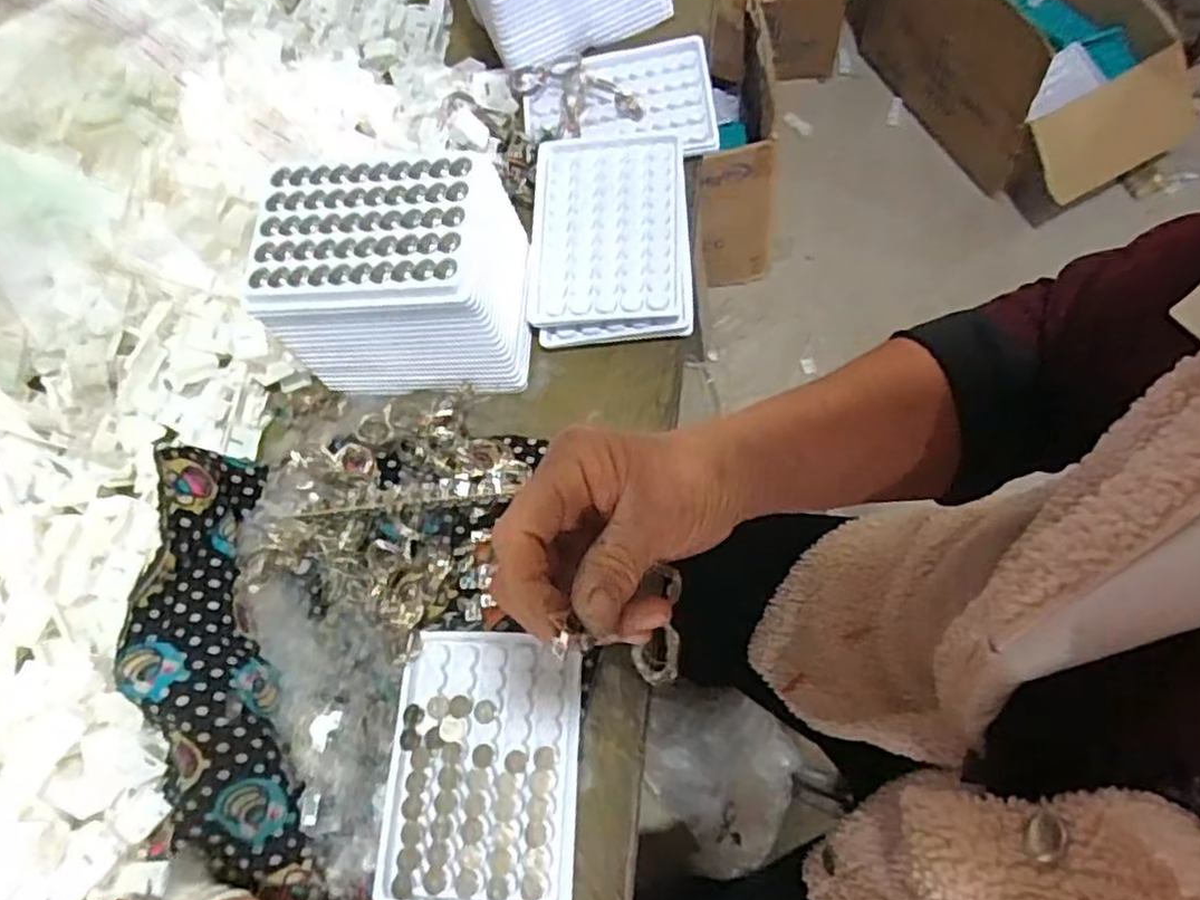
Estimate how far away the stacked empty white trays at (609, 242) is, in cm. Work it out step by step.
Edge pixels: (606, 139), (606, 343)
Actual span ~ 12.9 cm
Span in the image = 343 - 139 = 204 px
Focal length ~ 760 px
Distance from the camera = focal length * actual span / span in the image = 760 * 12.9 / 204 = 48.1 cm
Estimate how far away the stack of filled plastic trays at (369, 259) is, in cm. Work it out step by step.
Edge pixels: (246, 274), (526, 274)
Actual span ~ 16.4 cm
Span in the image = 526 - 246 = 280 px
Distance from the camera = focal length * actual span / span in the image = 760 * 16.4 / 280 = 44.5 cm
